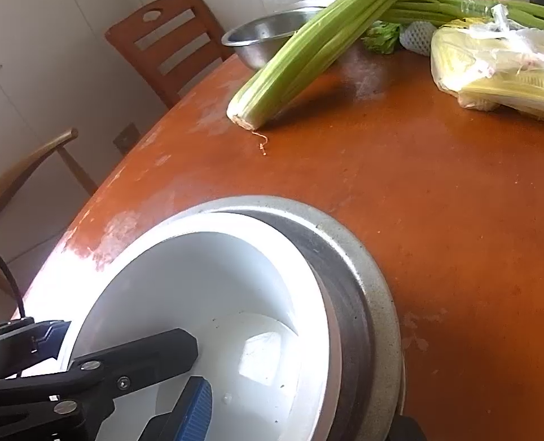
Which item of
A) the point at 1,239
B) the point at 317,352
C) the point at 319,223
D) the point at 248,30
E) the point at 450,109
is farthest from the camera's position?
the point at 1,239

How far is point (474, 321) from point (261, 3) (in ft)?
3.881

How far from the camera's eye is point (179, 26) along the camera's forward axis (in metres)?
1.003

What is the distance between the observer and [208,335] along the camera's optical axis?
13.4cm

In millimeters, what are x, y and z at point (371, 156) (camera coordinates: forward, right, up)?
(279, 81, 56)

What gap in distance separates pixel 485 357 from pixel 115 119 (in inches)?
49.68

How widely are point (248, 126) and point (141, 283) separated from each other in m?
0.252

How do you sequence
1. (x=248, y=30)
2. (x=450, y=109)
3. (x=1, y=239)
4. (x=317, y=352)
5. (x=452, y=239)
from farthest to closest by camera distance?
(x=1, y=239) → (x=248, y=30) → (x=450, y=109) → (x=452, y=239) → (x=317, y=352)

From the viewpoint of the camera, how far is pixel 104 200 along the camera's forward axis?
368mm

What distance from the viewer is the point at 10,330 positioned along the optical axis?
13.0 cm

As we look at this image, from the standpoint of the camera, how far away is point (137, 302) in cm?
12.7

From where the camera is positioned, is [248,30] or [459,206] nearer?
[459,206]

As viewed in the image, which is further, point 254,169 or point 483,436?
point 254,169

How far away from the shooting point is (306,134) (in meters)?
0.326

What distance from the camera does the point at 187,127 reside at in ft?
1.380

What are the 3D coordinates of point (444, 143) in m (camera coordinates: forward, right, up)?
(0.268, 0.145, 0.072)

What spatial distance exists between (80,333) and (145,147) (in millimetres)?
345

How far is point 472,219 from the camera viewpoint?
208 millimetres

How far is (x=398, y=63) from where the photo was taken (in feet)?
1.302

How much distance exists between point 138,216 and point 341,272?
26.2cm

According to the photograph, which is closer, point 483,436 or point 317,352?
point 317,352

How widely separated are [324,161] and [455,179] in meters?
0.108

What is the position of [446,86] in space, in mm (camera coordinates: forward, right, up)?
(287, 160, 137)
